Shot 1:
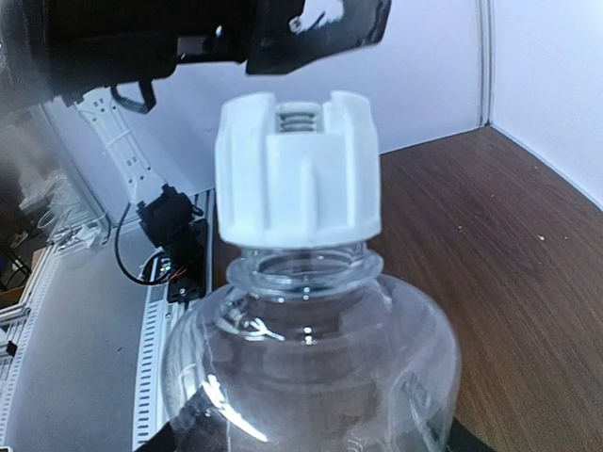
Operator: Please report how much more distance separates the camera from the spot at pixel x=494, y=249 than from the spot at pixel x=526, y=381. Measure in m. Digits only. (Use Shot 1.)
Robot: 0.15
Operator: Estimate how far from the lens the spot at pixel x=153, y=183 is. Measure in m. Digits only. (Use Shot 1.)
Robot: 0.44
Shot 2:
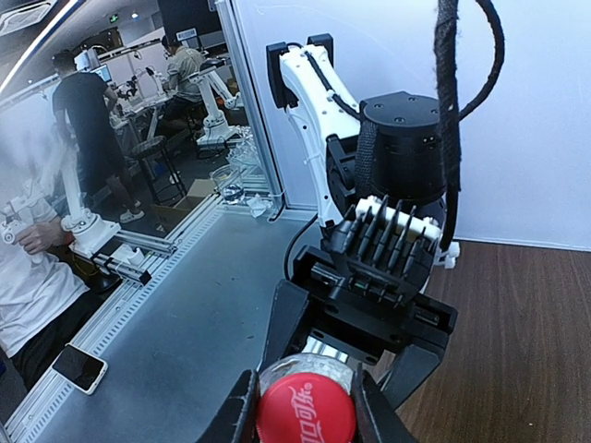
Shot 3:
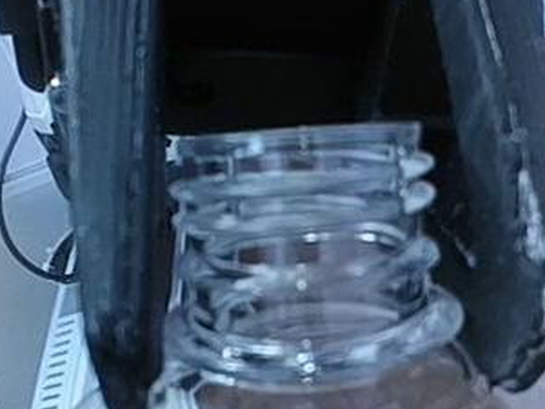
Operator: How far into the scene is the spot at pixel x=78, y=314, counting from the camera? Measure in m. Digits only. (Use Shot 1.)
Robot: 0.50
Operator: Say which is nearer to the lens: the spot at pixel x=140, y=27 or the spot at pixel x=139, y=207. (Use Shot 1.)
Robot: spot at pixel x=140, y=27
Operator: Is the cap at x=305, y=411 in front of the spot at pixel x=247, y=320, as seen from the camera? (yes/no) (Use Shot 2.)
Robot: yes
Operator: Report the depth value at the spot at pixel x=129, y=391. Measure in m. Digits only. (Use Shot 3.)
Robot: 0.04
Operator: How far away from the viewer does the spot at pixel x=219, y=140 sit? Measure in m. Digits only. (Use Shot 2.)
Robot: 1.24
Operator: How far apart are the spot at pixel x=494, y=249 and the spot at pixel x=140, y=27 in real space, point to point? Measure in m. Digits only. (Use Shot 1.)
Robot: 0.49
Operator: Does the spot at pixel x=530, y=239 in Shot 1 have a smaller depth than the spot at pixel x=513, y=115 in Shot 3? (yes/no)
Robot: no
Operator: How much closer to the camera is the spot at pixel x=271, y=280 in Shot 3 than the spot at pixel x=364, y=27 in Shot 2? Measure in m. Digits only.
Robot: 0.40
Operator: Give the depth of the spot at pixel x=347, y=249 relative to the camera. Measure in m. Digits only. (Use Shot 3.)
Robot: 0.06
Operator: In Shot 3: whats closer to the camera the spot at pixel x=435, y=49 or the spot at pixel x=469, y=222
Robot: spot at pixel x=469, y=222
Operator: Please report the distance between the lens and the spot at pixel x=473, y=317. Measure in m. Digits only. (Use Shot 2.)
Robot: 0.44
